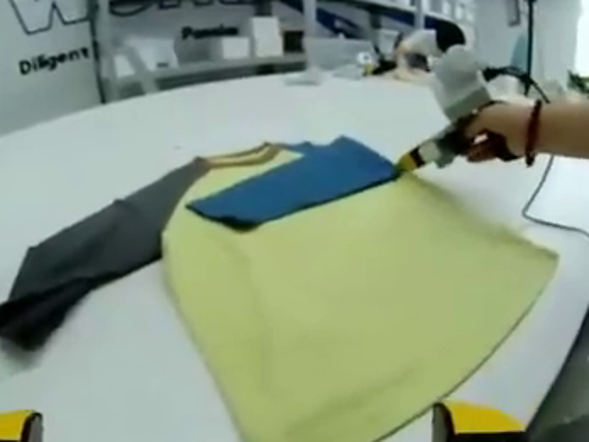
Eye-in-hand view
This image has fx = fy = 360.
Next, the distance between the lettered white wall seen at column 34, row 11 and the surface at column 234, row 46. Measure in inches. 58.7 inches.
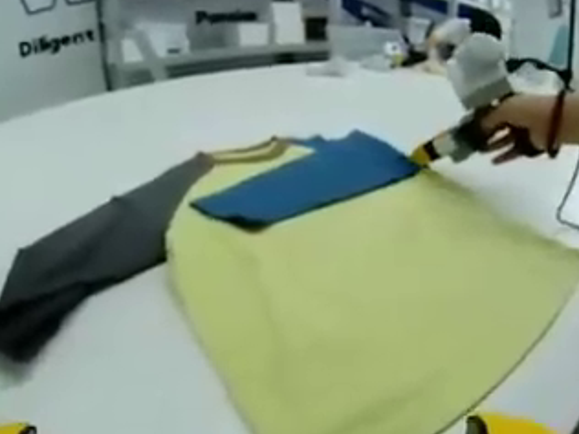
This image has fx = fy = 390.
Next, the distance between the garment seen at column 371, row 303 and the grey sleeve seen at column 88, row 257. Measure in inches. 9.5 inches.
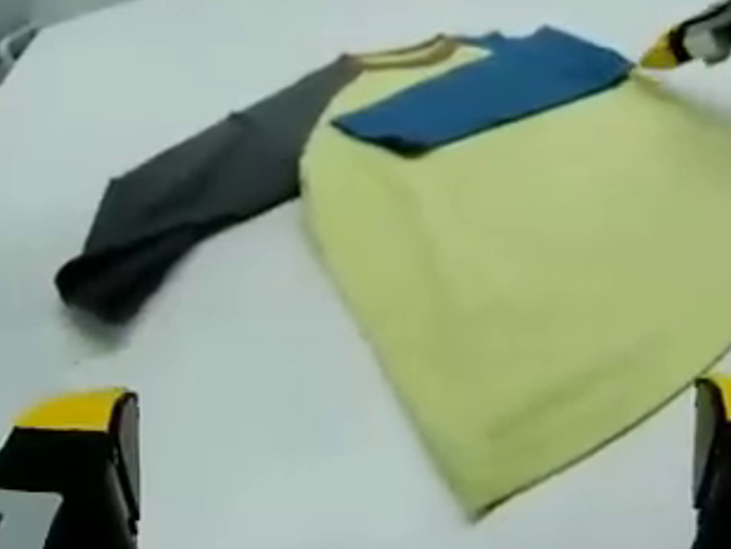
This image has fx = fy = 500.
Next, the distance between the shirt seen at column 557, row 233 and the surface at column 86, row 27. Measure in inches. 36.8 inches.
